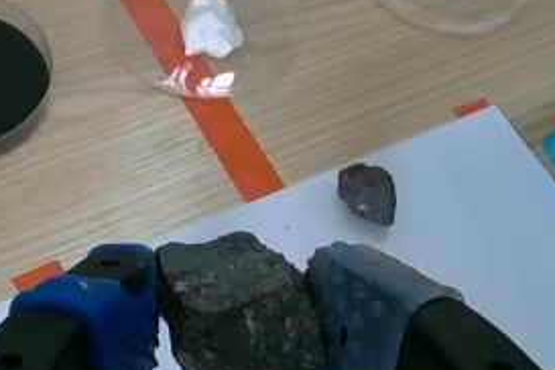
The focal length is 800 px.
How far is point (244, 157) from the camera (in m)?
0.338
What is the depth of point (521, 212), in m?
0.343
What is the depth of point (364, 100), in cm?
36.1
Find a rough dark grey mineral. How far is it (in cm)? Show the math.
Location: (236, 303)
Endpoints: (173, 344), (318, 319)
Apparent size = sqrt((318 - 173)^2 + (344 - 319)^2) = 147 px
Physical size ≈ 2.4 cm
Depth = focal length * physical size / apparent size = 800 * 2.4 / 147 = 13.1 cm
